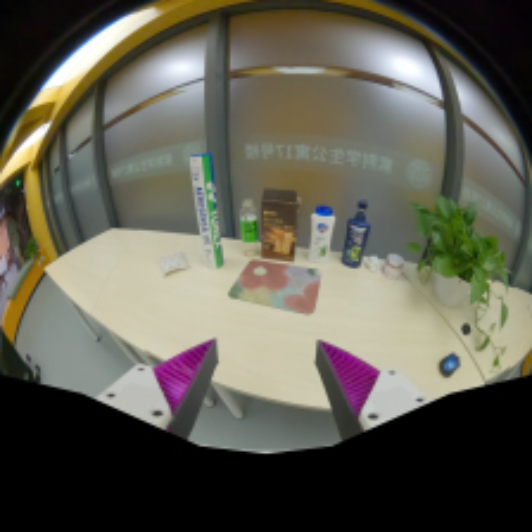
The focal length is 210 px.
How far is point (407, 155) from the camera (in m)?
0.575
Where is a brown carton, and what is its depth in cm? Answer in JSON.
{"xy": [279, 224], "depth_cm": 67.1}
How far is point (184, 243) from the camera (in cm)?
88.7
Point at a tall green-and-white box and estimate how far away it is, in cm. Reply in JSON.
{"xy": [205, 207], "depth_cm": 58.5}
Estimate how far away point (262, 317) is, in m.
0.537
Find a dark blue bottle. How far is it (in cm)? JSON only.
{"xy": [357, 233], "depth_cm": 63.0}
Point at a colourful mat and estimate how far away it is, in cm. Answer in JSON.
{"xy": [274, 288], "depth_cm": 62.5}
